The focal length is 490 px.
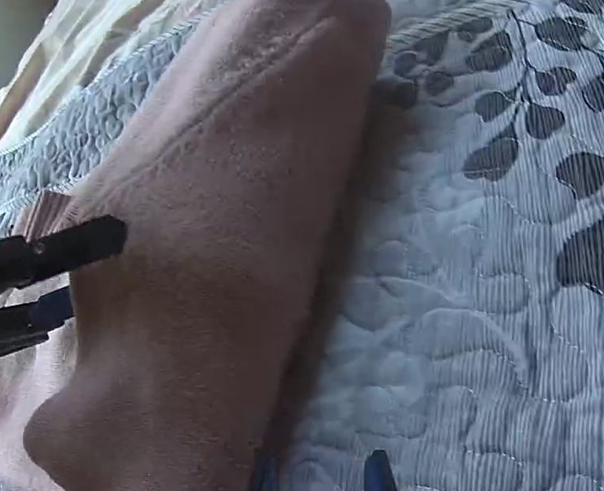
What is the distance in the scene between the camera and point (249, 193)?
207mm

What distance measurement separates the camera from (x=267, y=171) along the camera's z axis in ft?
0.692

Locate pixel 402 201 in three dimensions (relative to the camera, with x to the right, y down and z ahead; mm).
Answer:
(44, -20, 209)

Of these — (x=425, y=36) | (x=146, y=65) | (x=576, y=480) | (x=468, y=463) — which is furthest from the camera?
(x=146, y=65)

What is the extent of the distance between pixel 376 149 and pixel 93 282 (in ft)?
0.483

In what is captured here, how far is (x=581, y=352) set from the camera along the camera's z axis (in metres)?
0.130

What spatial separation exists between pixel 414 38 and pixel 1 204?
1.696 feet

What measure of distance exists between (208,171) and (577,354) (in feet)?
0.540

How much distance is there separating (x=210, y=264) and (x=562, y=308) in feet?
0.442

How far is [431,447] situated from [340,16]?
212 millimetres

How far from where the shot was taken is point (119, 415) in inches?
6.95

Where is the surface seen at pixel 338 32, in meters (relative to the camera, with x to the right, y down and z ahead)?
(0.018, -0.112, 0.235)

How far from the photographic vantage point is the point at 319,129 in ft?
0.732

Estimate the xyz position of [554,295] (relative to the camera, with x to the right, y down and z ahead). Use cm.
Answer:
(8.5, 1.4, 14.6)

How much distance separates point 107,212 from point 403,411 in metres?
0.161

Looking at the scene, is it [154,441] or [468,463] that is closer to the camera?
[468,463]

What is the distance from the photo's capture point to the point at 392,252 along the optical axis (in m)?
0.198

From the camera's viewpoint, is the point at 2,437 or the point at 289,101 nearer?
the point at 289,101

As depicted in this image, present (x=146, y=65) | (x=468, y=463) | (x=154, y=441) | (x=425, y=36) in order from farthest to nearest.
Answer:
(x=146, y=65) → (x=425, y=36) → (x=154, y=441) → (x=468, y=463)

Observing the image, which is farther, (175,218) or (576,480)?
(175,218)

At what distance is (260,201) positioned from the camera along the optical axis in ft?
0.676

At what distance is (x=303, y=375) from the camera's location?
0.628 feet

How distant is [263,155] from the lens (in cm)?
21.4
